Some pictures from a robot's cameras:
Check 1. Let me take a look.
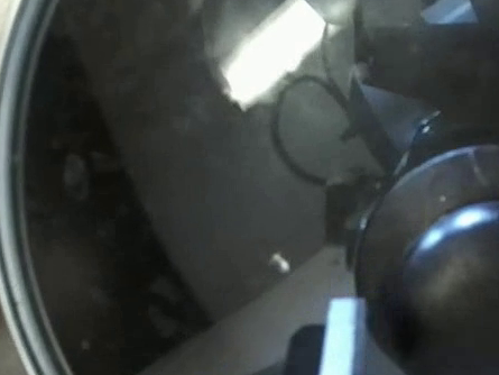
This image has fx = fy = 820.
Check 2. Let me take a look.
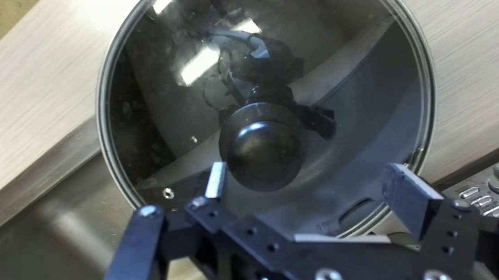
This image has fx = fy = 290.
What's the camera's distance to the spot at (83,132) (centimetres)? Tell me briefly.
About 32.9 centimeters.
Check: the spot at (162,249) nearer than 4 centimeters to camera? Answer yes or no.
no
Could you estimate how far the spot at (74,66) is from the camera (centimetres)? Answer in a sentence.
That's 30.6 centimeters.
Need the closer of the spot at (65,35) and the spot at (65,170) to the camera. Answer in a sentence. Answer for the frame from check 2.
The spot at (65,35) is closest.
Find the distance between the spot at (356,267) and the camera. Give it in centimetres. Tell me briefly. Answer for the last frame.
About 8.6 centimeters from the camera.
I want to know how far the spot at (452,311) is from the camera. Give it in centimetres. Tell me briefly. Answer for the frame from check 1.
Roughly 15.1 centimeters from the viewpoint.
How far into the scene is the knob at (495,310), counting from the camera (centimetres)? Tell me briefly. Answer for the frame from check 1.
Depth: 14.9 centimeters.
